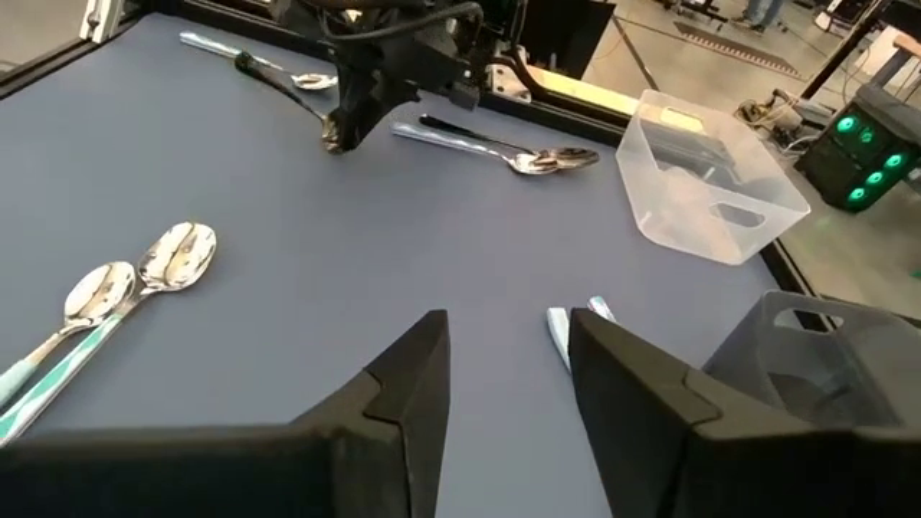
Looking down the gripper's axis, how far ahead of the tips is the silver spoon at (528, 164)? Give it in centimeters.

It's 40.9 centimeters.

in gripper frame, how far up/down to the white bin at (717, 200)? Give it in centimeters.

You'd move 4.5 centimeters down.

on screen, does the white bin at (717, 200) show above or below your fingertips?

In the picture, the white bin at (717, 200) is above the fingertips.

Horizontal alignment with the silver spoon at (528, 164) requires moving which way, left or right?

Right for the silver spoon at (528, 164).

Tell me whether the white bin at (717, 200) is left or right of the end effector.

The answer is right.

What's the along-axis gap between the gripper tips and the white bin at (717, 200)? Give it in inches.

Looks like 12.9 inches.

